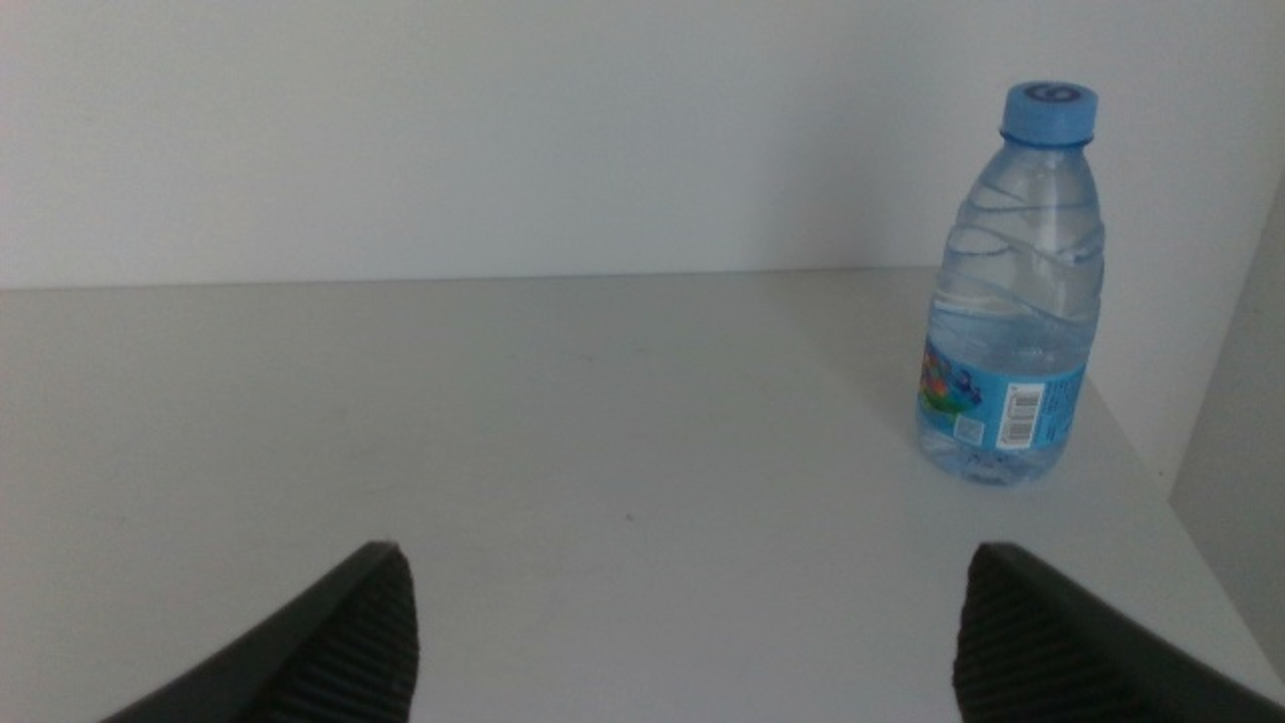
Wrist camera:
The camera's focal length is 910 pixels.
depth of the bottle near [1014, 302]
Roughly 14.0 inches
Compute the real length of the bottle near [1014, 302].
Roughly 6.5 inches
